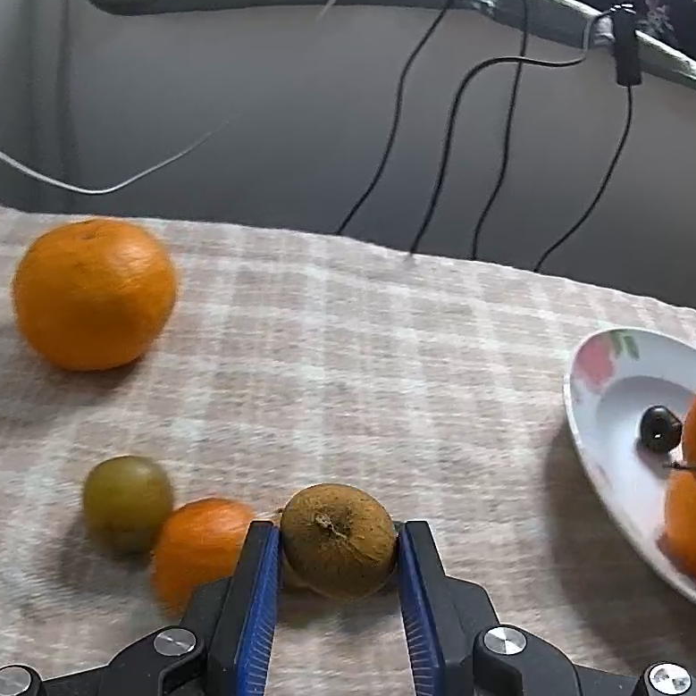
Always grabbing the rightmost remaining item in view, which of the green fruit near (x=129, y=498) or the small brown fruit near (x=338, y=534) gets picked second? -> The green fruit.
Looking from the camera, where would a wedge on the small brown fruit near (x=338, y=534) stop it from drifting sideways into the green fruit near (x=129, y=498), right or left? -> Left.
